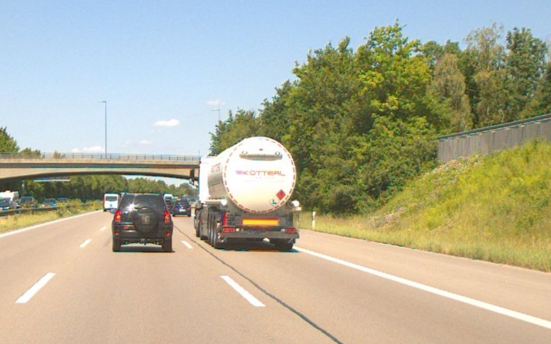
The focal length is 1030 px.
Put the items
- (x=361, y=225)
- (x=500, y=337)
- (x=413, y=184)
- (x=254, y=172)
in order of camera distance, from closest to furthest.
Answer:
(x=500, y=337)
(x=254, y=172)
(x=361, y=225)
(x=413, y=184)

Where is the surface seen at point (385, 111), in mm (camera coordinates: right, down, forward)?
(7302, -3862, 70795)

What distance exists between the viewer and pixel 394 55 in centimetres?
6927

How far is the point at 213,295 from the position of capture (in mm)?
16614

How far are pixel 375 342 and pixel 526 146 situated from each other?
131 ft

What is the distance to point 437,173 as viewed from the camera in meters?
59.1

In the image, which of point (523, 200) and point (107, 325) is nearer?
point (107, 325)

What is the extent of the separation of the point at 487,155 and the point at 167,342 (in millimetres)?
46801

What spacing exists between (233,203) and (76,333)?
66.4 feet

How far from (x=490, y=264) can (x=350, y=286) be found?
9.55 meters

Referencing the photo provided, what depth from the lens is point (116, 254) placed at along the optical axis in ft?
90.6

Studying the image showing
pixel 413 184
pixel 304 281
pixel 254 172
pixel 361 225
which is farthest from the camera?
pixel 413 184

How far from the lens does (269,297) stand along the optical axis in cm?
1661

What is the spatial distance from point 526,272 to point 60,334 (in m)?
15.9

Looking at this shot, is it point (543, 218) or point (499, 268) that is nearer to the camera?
point (499, 268)

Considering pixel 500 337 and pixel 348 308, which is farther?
pixel 348 308

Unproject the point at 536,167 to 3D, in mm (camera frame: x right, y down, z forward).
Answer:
(11079, -161, 45651)

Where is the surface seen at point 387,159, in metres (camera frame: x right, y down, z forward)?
(6.96, -0.71, 65.55)

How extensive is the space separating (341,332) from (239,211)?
1960 centimetres

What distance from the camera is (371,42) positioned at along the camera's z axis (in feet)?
228

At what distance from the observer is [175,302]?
1532cm

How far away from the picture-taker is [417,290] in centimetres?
1860

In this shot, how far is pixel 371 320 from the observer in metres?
13.7
